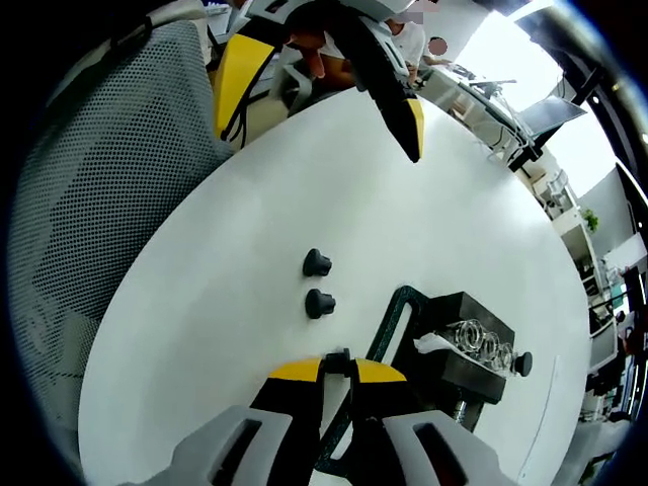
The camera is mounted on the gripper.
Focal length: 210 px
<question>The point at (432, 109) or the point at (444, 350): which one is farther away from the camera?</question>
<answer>The point at (432, 109).</answer>
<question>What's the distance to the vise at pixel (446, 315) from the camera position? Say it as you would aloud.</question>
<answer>Twelve centimetres.</answer>
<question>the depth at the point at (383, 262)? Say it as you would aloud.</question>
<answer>Sixteen centimetres.</answer>
